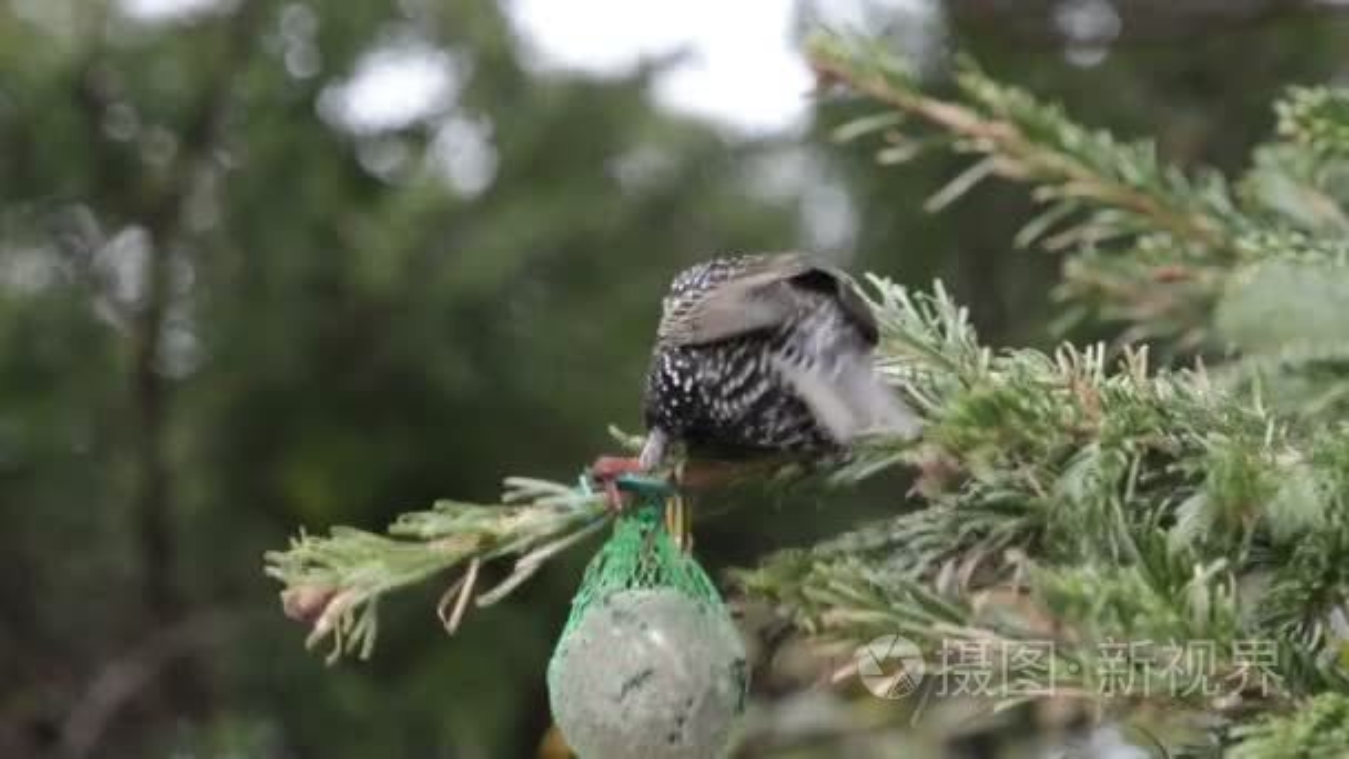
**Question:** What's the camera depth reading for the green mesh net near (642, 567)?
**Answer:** 37.3 in.

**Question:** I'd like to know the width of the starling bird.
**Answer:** 3.0 in.

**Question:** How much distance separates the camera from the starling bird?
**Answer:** 37.9 in.

